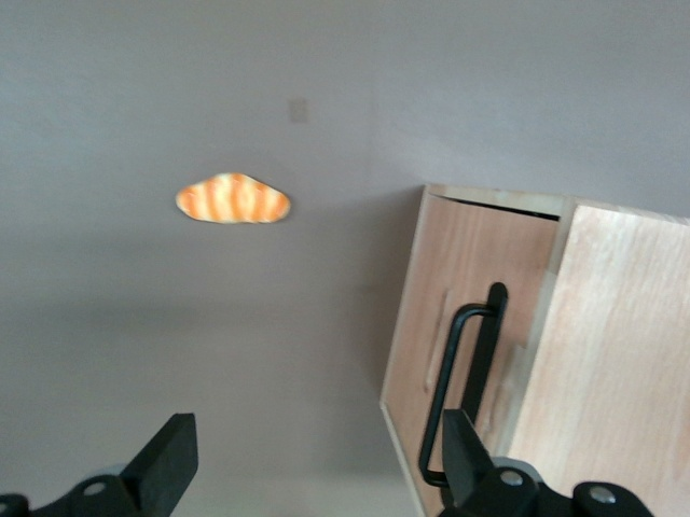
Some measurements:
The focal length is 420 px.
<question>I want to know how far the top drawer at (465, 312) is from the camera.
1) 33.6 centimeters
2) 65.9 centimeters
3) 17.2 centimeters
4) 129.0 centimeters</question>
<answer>1) 33.6 centimeters</answer>
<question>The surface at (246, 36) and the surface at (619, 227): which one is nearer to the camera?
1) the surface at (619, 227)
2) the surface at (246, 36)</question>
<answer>1) the surface at (619, 227)</answer>
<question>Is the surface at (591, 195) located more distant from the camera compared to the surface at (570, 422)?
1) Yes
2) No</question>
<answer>1) Yes</answer>
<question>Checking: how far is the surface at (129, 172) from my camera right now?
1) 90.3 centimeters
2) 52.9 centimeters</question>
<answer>2) 52.9 centimeters</answer>
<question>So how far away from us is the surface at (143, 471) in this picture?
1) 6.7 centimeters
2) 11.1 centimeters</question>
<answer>2) 11.1 centimeters</answer>
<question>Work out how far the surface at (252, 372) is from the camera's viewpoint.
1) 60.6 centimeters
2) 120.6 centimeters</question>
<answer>1) 60.6 centimeters</answer>
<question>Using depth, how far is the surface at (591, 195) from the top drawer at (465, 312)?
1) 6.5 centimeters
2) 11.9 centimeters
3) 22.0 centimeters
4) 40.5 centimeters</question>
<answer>4) 40.5 centimeters</answer>
